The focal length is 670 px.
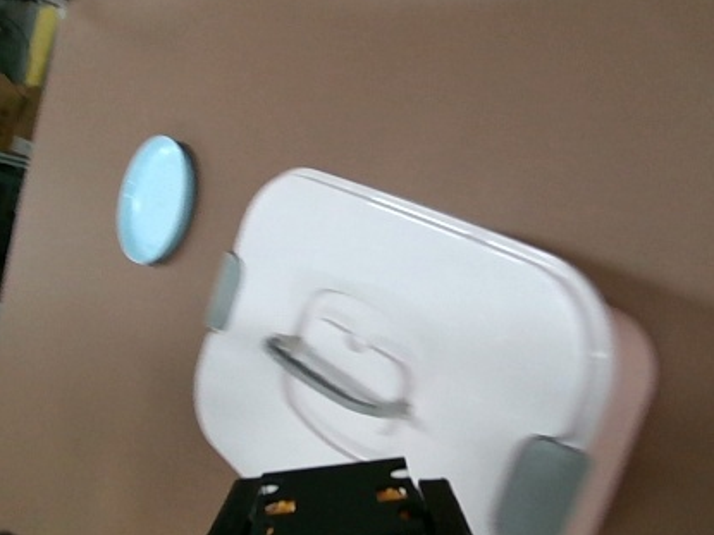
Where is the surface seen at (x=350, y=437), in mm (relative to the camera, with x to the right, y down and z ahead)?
(-4, 112, 437)

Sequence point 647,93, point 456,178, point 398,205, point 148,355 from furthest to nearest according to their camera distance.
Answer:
point 148,355, point 456,178, point 647,93, point 398,205

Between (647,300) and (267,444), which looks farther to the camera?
(267,444)

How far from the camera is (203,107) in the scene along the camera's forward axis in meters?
0.94

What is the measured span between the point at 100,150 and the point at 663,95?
0.97 meters

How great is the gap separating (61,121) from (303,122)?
77.3 cm

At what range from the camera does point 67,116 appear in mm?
1307

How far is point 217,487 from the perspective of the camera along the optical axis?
31.15 inches

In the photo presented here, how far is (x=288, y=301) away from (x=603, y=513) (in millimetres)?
272

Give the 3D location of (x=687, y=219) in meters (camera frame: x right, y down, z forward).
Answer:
(0.229, -0.033, 0.450)

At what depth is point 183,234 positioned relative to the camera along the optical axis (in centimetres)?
92.9

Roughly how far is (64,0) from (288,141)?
3.004ft

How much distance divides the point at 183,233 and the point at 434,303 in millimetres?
602

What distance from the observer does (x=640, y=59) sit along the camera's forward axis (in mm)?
491

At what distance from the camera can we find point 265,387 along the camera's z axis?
1.655ft

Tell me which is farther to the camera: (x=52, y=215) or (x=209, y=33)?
(x=52, y=215)

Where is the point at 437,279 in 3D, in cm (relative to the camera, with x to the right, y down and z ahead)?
(4.9, 0.7, 40.1)

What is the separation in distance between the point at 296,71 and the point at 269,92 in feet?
0.17

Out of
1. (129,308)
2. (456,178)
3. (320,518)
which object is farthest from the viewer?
(129,308)

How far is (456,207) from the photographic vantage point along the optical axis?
1.953 feet

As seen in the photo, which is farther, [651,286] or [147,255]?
[147,255]

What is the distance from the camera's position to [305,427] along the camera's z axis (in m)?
0.47

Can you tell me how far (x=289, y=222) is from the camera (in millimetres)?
510
